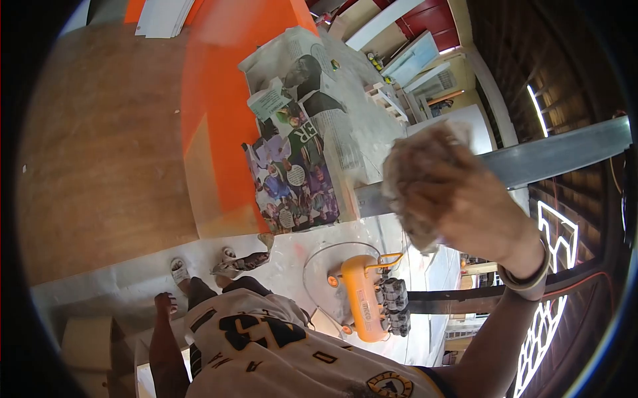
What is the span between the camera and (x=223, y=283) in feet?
3.357

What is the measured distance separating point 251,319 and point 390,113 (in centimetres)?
417.3

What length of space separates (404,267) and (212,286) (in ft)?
9.358

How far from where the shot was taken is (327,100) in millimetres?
324

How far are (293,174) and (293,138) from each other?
0.228 ft

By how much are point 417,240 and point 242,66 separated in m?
0.504

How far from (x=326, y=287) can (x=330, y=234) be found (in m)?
0.521

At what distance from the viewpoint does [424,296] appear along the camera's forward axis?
1.741 metres

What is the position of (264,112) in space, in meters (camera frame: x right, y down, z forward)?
(-0.115, -0.153, 0.339)

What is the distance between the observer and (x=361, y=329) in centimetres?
162.9

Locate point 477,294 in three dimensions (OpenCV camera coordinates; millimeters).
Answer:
(1423, 935, 1365)

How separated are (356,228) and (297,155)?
1.966 m

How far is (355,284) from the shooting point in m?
1.634

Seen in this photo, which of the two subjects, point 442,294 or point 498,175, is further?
point 442,294

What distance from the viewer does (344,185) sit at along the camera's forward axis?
1.066 ft

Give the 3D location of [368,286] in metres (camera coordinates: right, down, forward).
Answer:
(0.350, 0.781, 1.615)

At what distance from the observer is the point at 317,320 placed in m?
1.542

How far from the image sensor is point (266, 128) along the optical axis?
0.361 meters

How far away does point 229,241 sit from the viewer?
4.051ft
